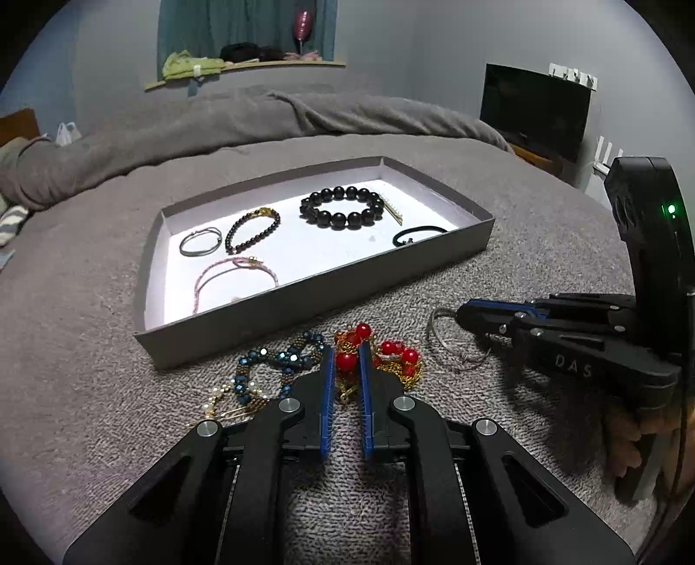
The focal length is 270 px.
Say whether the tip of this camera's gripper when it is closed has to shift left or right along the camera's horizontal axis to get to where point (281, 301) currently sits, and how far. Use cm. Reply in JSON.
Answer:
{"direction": "left", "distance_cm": 3.6}

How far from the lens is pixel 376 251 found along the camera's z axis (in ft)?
0.746

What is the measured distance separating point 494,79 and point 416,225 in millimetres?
1685

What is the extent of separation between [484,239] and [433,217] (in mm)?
70

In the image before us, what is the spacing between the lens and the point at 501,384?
132 mm

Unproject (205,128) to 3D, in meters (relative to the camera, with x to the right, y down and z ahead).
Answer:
(-0.346, -0.388, 0.501)

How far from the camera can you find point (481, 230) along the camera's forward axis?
21.1 cm

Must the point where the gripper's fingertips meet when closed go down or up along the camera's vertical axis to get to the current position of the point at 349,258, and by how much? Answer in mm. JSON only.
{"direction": "up", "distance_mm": 59}

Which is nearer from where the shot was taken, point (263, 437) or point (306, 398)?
point (263, 437)

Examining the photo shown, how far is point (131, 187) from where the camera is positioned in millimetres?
382

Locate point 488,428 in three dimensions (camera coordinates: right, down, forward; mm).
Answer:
(41, 41, 62)

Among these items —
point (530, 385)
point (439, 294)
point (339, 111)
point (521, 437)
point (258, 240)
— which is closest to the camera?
point (521, 437)

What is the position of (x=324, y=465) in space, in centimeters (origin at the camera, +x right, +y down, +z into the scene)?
(-1.0, 8.2, 10.3)

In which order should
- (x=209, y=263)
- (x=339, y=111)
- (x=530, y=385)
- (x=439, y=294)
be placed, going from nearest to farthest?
1. (x=530, y=385)
2. (x=439, y=294)
3. (x=209, y=263)
4. (x=339, y=111)

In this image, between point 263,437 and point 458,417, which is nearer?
point 263,437

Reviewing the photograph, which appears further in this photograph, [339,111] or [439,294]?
[339,111]

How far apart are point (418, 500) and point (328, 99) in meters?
0.775

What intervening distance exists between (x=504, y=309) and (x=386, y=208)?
0.180m

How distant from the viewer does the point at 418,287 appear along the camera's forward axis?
194mm

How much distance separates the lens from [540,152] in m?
1.037

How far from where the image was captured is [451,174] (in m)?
0.410

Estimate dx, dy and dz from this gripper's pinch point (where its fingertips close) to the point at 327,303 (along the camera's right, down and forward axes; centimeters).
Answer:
(-1.2, -2.5, 3.8)

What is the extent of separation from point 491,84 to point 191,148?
1691 mm

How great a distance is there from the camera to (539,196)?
38.1 centimetres

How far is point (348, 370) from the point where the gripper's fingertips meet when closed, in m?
0.013

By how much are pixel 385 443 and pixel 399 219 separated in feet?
0.779

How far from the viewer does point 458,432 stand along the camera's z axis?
0.069 meters
